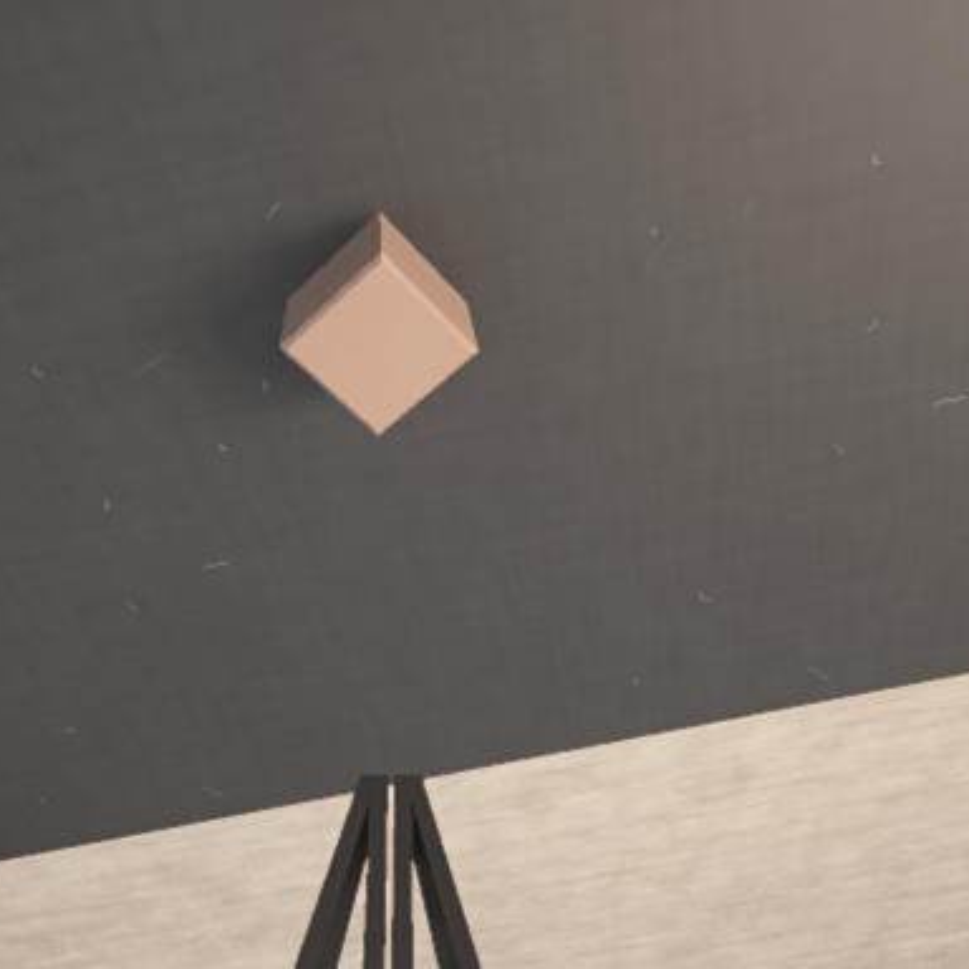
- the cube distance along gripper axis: 0.12 m
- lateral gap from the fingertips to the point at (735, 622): right 0.11 m
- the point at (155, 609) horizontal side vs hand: left
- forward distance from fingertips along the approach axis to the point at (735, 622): 0.16 m
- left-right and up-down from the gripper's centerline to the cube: left 0.00 m and up 0.02 m
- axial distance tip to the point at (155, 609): 0.15 m
